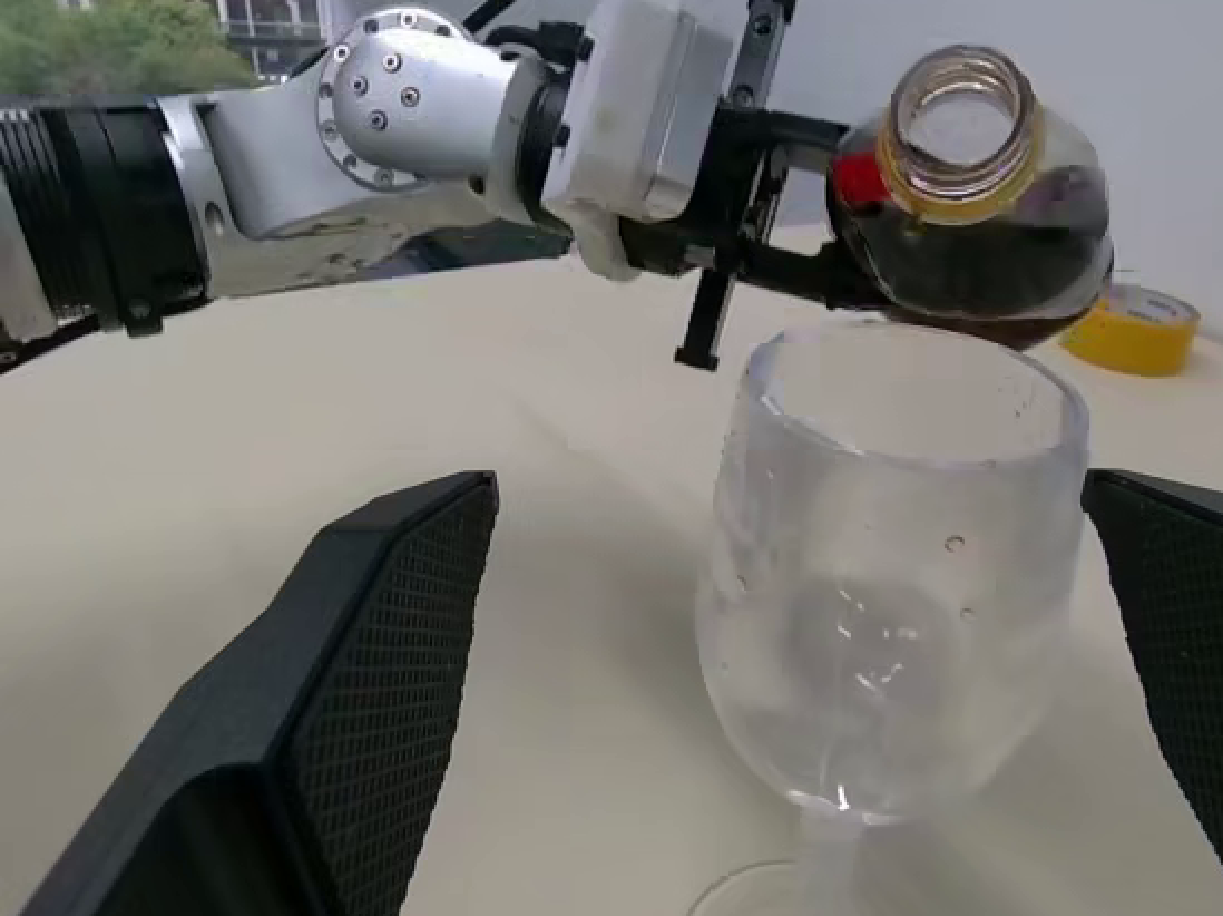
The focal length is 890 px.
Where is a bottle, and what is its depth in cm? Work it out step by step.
Position in the image: (967, 197)
Edges: (889, 296), (1068, 122)
Size in the image = sqrt((1068 - 889)^2 + (296 - 122)^2) = 250 px
Actual size: about 5.4 cm
Depth = focal length * actual size / size in the image = 890 * 5.4 / 250 = 19.2 cm
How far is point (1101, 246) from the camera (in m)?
0.198
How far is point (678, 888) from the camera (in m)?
0.248
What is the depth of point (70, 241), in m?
0.235
